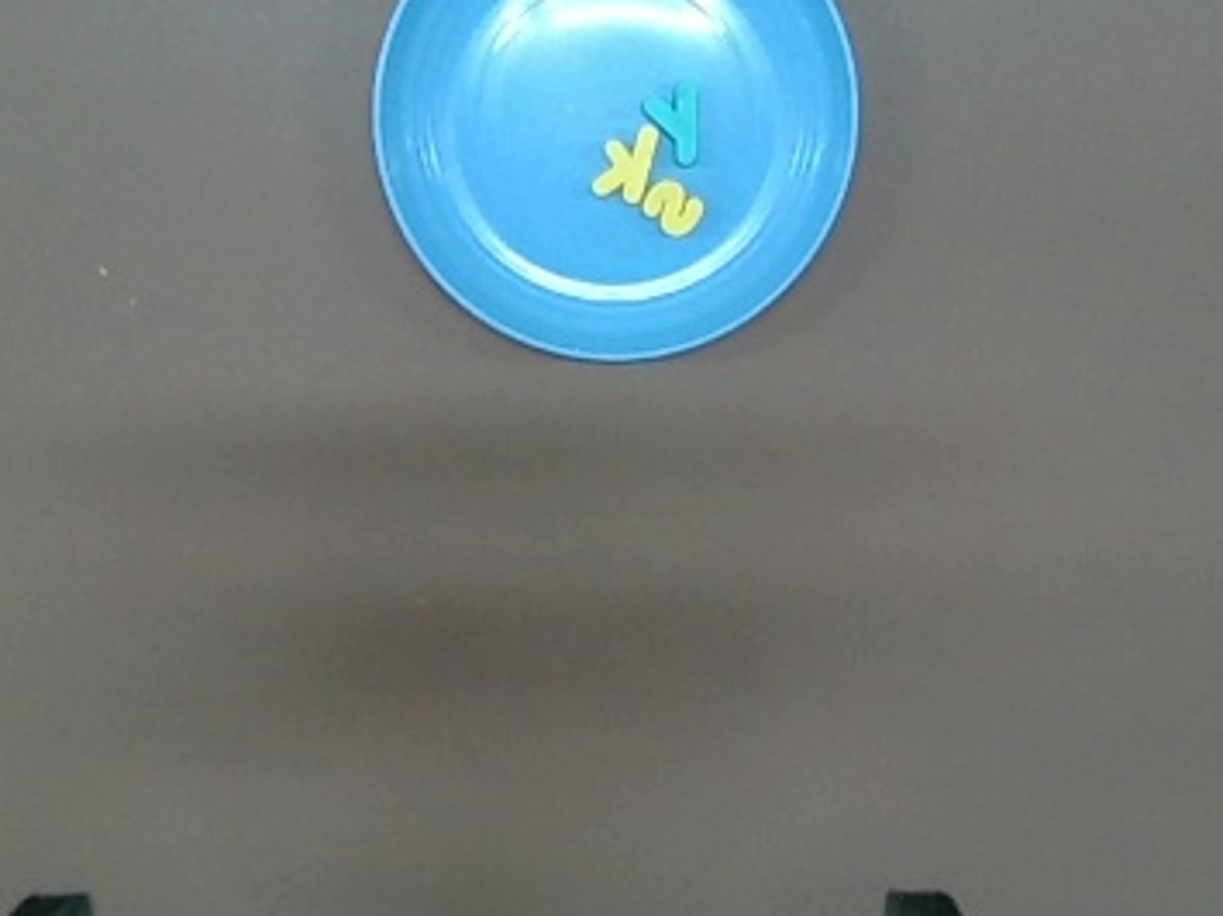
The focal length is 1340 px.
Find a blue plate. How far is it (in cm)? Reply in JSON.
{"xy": [618, 84], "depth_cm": 55.7}
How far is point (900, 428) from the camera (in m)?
0.603
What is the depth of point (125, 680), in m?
0.623
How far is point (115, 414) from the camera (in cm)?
59.4
